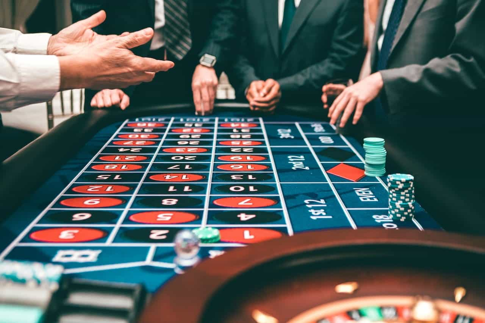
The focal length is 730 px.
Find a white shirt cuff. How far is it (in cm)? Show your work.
Location: (38, 77)
Edge pixels: (37, 55), (39, 101)
Span in pixels = sqrt((39 - 37)^2 + (101 - 55)^2) = 46 px
Physical span ≈ 7.8 cm
Depth = focal length * physical span / span in pixels = 730 * 7.8 / 46 = 123.8 cm
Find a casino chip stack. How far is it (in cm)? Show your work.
Location: (401, 197)
Edge pixels: (399, 173), (402, 221)
Span in pixels = sqrt((402 - 399)^2 + (221 - 173)^2) = 48 px
Physical span ≈ 7.3 cm
Depth = focal length * physical span / span in pixels = 730 * 7.3 / 48 = 111.0 cm
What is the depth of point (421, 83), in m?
1.764
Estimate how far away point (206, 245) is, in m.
1.026
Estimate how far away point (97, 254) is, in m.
1.002
